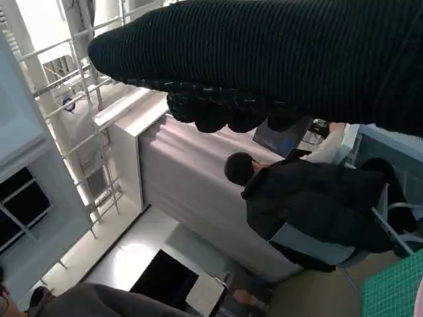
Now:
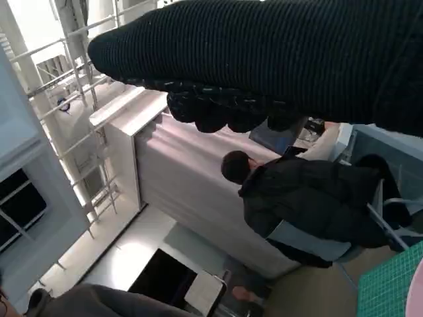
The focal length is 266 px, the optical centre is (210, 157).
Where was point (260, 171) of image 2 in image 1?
[263, 173]
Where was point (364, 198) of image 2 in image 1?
[369, 202]
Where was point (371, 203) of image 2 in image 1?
[375, 207]
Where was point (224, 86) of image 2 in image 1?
on the gripper
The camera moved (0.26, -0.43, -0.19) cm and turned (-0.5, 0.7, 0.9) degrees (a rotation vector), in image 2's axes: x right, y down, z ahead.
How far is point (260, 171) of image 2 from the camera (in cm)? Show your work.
In image 1: (263, 173)
Lens distortion: small
With the camera's turn undone = (263, 173) rotated by (0.5, -0.7, -0.9) degrees = (260, 170)
Shift in y = 170 − 171 = -1 px, too small to triangulate
Depth ≈ 128.0 cm
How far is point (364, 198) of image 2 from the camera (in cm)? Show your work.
In image 1: (369, 202)
Lens distortion: small
With the camera's turn undone = (369, 202) rotated by (0.5, -0.7, -0.9) degrees = (365, 197)
Shift in x = 365 − 364 = 1 px, too small to triangulate
Depth ≈ 103.0 cm
